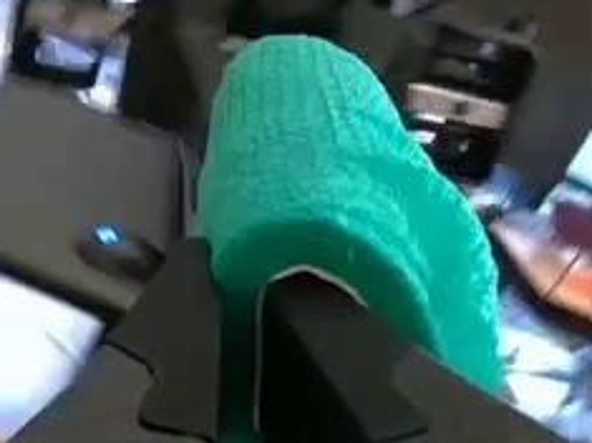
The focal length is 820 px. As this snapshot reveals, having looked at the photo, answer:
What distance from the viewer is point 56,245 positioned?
98.3 cm

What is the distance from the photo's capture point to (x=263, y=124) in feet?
0.380

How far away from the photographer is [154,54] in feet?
0.881

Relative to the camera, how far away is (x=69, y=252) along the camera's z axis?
981 millimetres

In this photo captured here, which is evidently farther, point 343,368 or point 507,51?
point 507,51

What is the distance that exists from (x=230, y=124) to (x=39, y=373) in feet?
7.281

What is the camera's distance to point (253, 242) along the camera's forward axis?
0.304 feet

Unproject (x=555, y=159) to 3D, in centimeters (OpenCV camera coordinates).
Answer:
(108.1, -27.5, 366.3)

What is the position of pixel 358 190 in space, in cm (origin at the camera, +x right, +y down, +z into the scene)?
(0.7, -0.4, 10.0)

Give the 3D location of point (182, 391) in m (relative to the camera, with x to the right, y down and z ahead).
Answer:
(-0.009, 0.014, 0.067)

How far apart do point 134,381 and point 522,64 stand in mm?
268

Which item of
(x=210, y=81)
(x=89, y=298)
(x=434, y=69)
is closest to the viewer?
(x=210, y=81)

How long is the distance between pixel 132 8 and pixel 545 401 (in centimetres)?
369.5

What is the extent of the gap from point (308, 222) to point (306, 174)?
1.0 centimetres

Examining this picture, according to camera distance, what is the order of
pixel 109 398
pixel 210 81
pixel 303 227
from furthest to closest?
pixel 210 81, pixel 303 227, pixel 109 398

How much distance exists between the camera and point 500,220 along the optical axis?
8.836ft

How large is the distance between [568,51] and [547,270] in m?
1.441

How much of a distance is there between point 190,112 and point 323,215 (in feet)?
0.551

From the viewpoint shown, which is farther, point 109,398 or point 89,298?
point 89,298

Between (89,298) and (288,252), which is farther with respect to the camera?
(89,298)

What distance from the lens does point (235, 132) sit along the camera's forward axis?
0.393 ft

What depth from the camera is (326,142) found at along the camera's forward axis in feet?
0.356

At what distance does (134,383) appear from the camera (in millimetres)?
67
